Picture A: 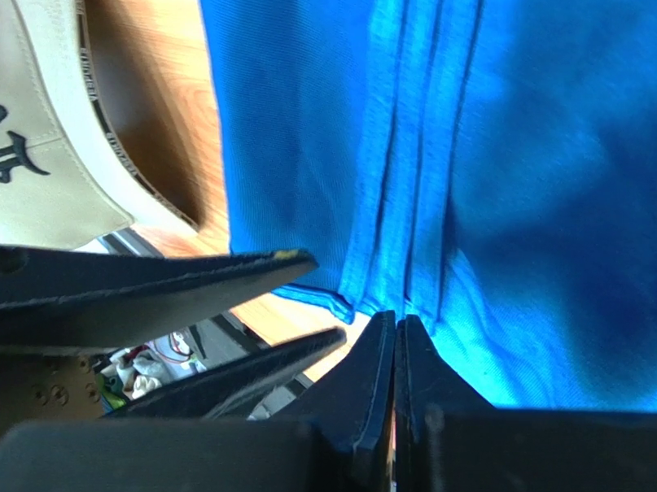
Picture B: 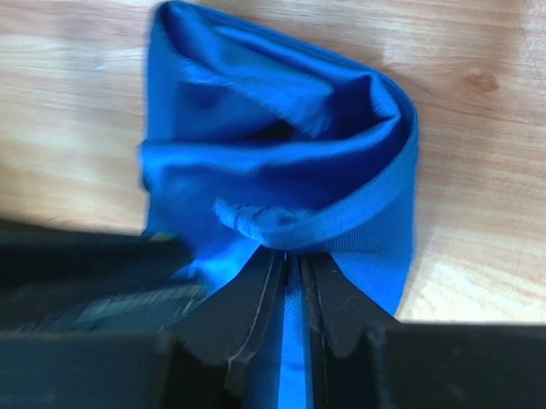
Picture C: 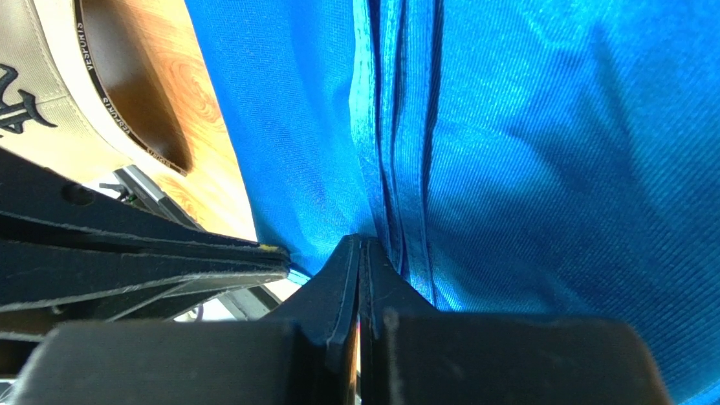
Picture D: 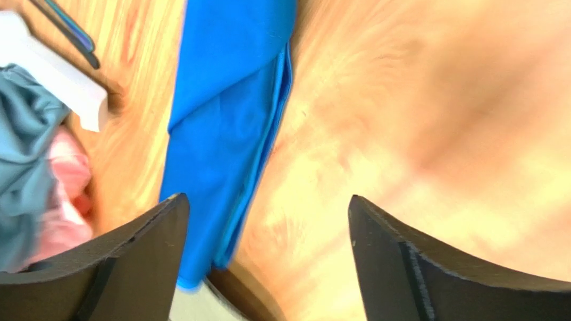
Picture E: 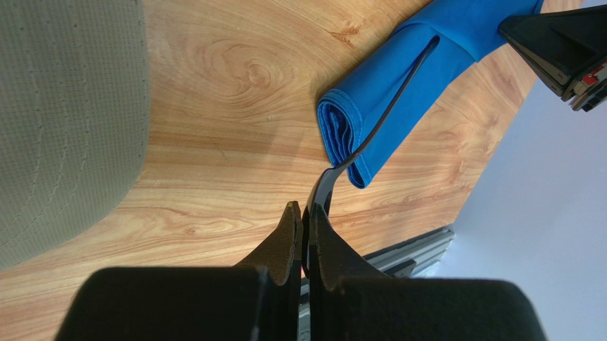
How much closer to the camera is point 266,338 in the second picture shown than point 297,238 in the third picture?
8.8 centimetres

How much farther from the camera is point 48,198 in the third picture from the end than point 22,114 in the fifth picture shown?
5.2 centimetres

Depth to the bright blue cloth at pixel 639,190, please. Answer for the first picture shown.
9.1 centimetres

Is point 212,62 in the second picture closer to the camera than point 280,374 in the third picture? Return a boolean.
false

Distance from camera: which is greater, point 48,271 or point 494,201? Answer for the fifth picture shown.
point 494,201

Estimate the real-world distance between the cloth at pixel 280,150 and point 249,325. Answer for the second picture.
7.0 centimetres

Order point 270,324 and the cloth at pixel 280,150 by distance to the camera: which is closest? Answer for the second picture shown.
point 270,324

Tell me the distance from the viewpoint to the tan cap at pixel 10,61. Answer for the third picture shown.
25.6 centimetres

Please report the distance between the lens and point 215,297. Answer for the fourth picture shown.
27.5 centimetres

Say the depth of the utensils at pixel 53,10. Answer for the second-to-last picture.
33.7 centimetres

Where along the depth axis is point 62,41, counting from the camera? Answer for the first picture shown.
26.3 centimetres

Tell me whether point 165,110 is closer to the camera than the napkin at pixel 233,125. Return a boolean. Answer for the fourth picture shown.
false

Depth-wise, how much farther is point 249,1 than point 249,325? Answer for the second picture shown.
6.6 centimetres

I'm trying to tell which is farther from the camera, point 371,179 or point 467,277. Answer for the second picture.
point 467,277

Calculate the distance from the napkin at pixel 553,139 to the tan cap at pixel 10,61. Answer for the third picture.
32.0 centimetres

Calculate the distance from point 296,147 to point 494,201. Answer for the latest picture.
56.3 centimetres

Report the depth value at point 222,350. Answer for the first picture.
46.5 centimetres

